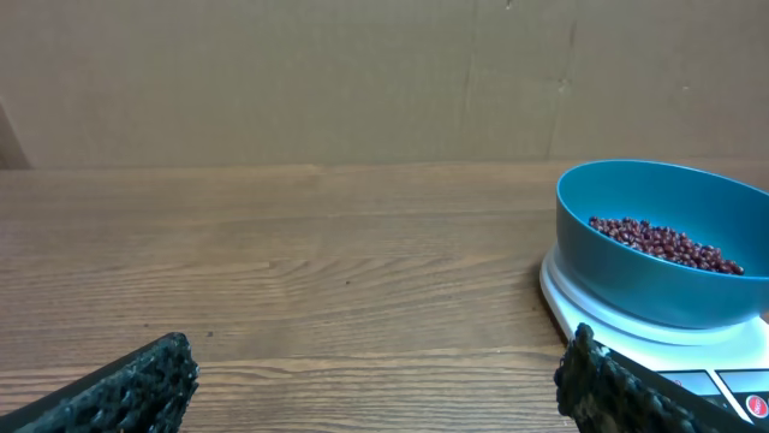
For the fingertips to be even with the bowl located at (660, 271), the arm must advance 12.7 centimeters.
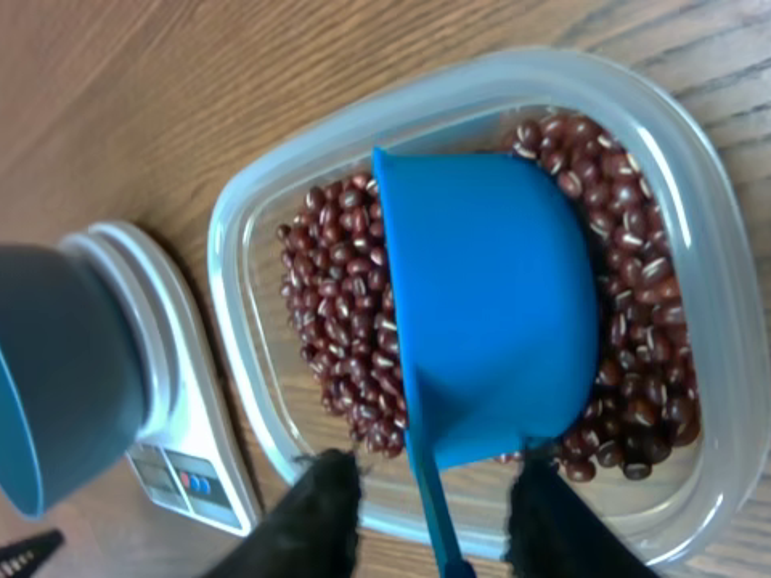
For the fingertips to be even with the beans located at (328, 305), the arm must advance 8.6 centimeters.
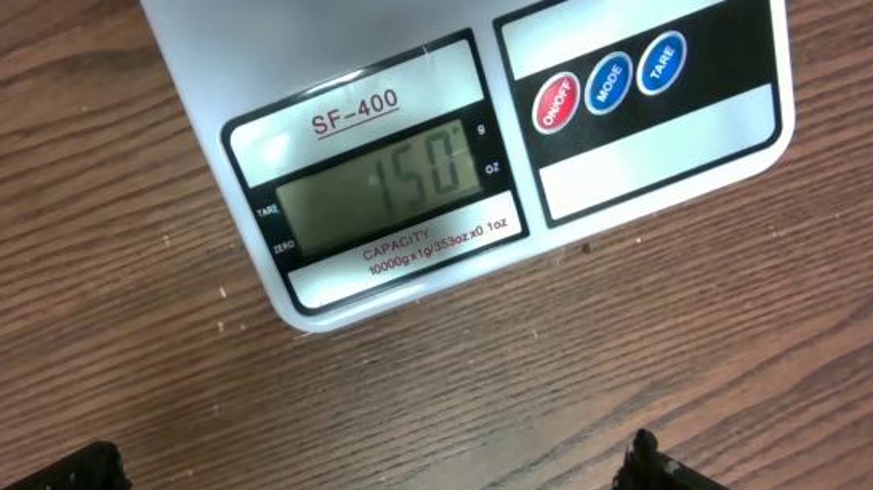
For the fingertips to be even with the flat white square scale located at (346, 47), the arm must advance 7.0 centimeters.
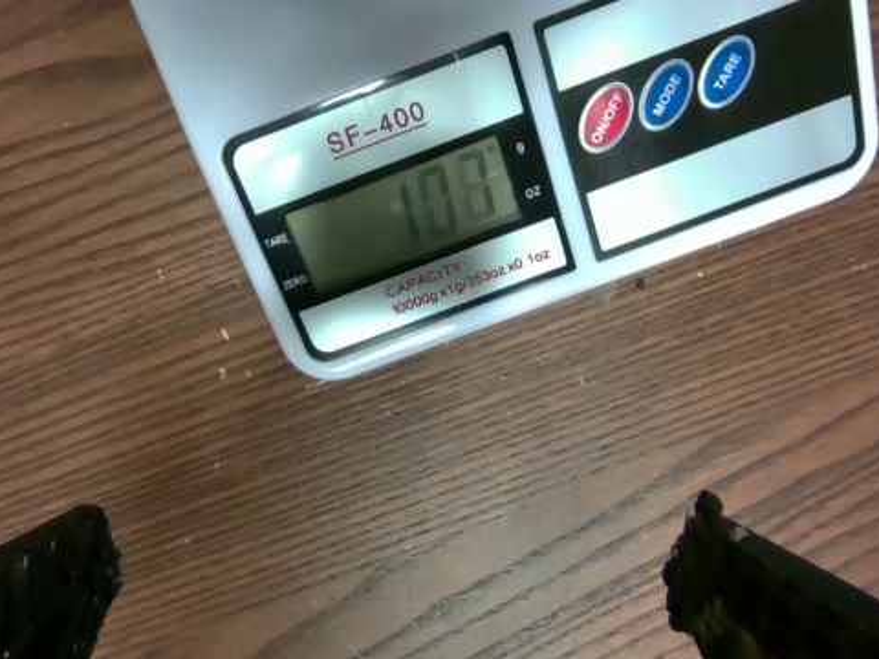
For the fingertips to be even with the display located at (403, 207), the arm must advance 6.5 centimeters.
